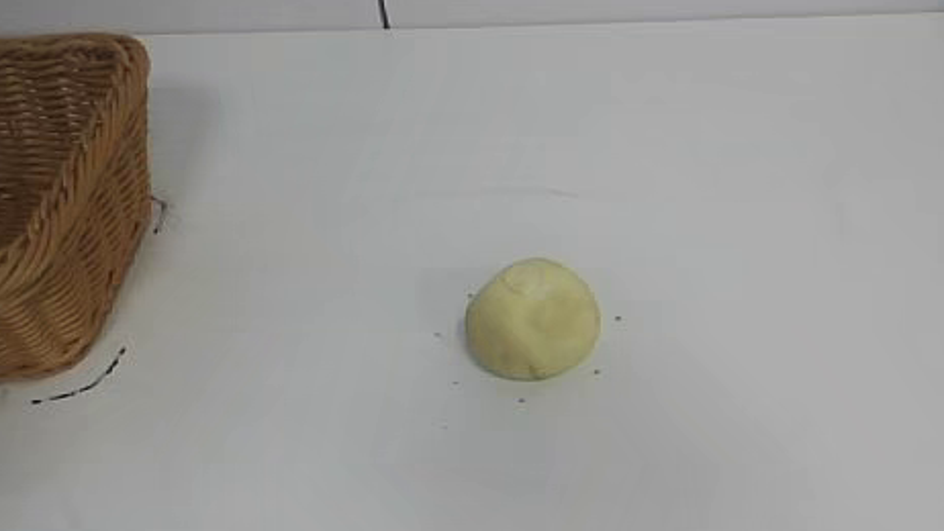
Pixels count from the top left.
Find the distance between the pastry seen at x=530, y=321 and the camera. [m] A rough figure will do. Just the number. 0.47
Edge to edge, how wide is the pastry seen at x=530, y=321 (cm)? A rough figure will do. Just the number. 6
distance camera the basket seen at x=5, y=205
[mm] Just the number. 577
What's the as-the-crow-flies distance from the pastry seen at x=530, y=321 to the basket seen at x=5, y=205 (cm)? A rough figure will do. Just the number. 32
